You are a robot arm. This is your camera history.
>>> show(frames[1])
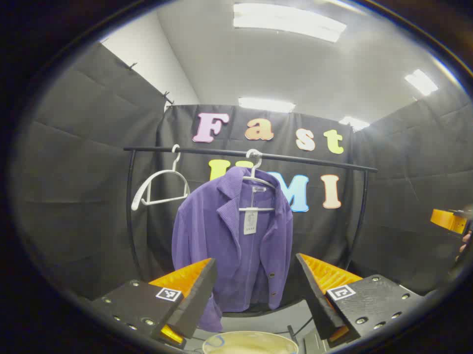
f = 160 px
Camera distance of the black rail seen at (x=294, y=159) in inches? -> About 18.8 inches
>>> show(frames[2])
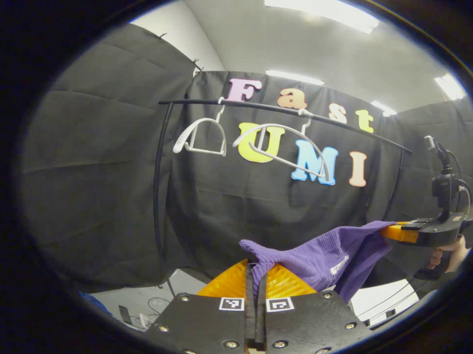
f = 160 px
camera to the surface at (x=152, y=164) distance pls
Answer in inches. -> About 35.2 inches
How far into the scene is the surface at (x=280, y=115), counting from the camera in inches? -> About 33.0 inches
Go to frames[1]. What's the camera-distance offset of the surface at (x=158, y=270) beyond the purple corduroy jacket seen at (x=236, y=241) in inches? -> About 23.4 inches
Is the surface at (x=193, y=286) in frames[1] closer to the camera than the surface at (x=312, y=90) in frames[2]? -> Yes
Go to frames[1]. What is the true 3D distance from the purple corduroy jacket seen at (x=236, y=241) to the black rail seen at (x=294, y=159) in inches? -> About 13.0 inches
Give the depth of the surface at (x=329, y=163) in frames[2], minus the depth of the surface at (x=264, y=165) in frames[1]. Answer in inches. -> -14.7 inches
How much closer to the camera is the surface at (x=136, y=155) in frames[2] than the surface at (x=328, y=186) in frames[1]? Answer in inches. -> 13.3 inches
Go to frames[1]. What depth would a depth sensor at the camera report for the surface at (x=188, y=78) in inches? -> About 86.5 inches
